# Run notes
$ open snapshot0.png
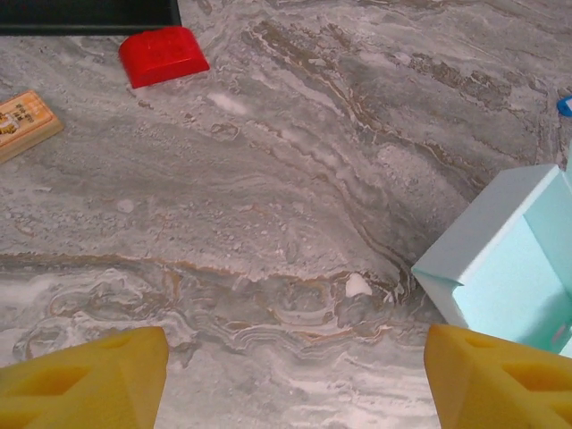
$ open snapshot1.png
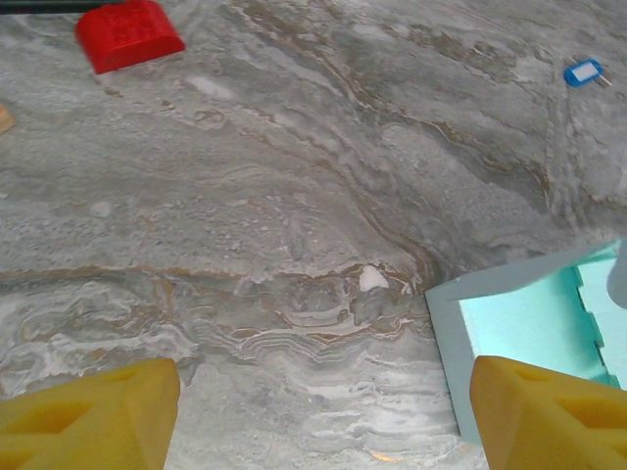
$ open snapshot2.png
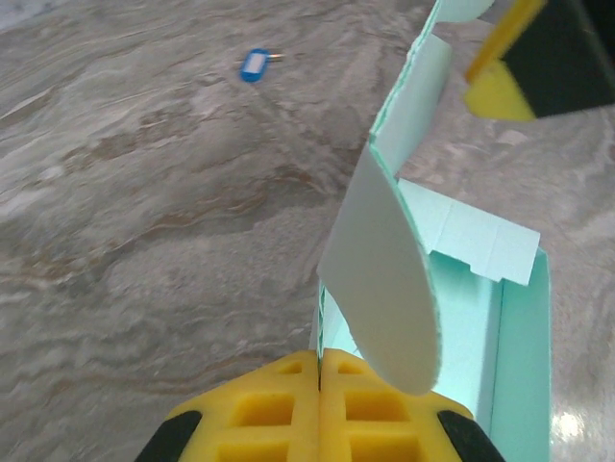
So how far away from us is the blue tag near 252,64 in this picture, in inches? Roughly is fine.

15 inches.

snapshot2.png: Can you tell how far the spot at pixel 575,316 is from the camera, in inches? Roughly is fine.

10 inches.

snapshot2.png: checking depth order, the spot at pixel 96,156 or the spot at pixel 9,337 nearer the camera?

The spot at pixel 9,337.

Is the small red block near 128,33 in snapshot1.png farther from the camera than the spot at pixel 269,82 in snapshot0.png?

No.

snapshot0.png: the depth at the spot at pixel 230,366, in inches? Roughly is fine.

9 inches.

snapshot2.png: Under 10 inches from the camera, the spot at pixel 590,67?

Yes.

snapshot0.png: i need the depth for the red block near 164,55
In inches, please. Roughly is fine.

11 inches.

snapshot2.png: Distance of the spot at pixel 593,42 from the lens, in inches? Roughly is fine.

6 inches.

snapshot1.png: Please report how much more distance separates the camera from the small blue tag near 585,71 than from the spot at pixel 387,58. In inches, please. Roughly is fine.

3 inches.

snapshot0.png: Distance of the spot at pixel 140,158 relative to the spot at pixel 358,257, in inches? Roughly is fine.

7 inches.

